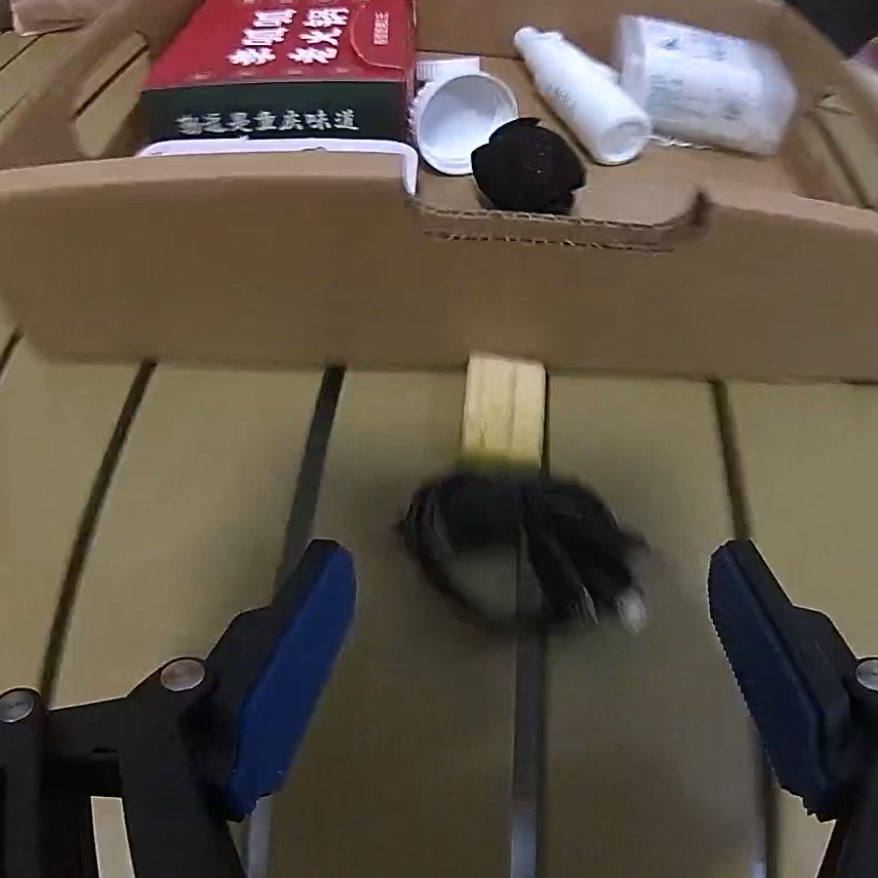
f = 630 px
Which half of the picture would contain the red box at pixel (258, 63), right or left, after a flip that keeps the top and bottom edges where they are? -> right
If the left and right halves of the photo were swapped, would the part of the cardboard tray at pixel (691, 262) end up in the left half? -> yes
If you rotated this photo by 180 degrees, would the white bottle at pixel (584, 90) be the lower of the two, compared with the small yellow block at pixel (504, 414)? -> yes
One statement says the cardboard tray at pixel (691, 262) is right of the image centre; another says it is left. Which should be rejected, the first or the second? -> the second
